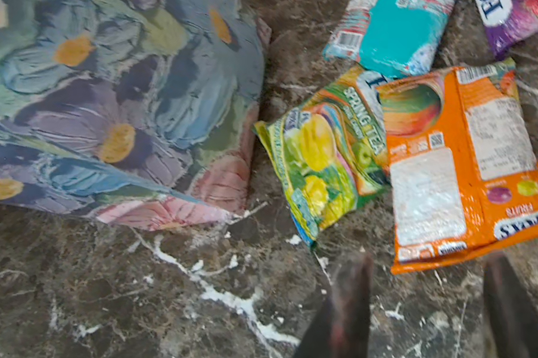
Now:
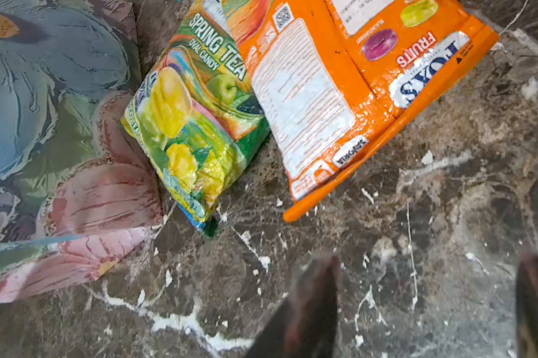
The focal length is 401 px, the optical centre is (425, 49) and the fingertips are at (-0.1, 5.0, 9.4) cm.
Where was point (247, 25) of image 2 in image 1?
[403, 127]
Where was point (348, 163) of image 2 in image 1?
[447, 254]
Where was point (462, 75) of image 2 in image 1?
out of view
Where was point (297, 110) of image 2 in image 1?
[426, 204]
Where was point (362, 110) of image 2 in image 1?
[472, 227]
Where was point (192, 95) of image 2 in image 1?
[337, 147]
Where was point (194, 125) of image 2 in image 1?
[334, 170]
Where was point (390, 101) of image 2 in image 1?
[491, 231]
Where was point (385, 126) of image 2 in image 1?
[482, 245]
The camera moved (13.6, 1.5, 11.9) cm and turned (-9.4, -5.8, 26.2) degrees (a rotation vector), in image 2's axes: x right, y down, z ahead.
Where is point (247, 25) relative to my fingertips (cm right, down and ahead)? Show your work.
Same point in image 1: (403, 127)
Lens distortion: small
With the camera's turn undone = (403, 127) rotated by (9.4, 5.8, -26.2) degrees = (464, 55)
Disparity in x = 464 - 247 = 217 px
Pixels from centre = 464 - 425 = 39 px
Depth = (focal length · move right - pixels from centre · move ahead) / disparity = (401 · 13.6 - 39 · 11.9) / 217 = (5453.6 - 464.1) / 217 = 4989.5 / 217 = 23.0 cm
Right of the camera = (x - centre x) · depth / focal length = (247 - 425) · 23.0 / 401 = -10.2 cm
Down from the camera = (y - centre y) · depth / focal length = (25 - 49) · 23.0 / 401 = -1.4 cm
Offset = (right, down, depth) - fingertips = (-10.2, -1.4, 23.0) - (-0.1, 5.0, 9.4) = (-10.1, -6.4, 13.6) cm
Between the fingers? no
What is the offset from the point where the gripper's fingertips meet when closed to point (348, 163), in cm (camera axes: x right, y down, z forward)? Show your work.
Same point in image 1: (447, 254)
Lens distortion: small
With the camera's turn undone = (447, 254) rotated by (9.4, 5.8, -26.2) degrees = (555, 144)
Disparity in x = 555 - 348 = 207 px
Pixels from centre = 555 - 425 = 130 px
Depth = (focal length · move right - pixels from centre · move ahead) / disparity = (401 · 13.6 - 130 · 11.9) / 207 = (5453.6 - 1547) / 207 = 3906.6 / 207 = 18.9 cm
Right of the camera ≈ -3.6 cm
Down from the camera ≈ 5.0 cm
Offset = (right, down, depth) - fingertips = (-3.6, 5.0, 18.9) - (-0.1, 5.0, 9.4) = (-3.5, 0.0, 9.5) cm
Between the fingers? no
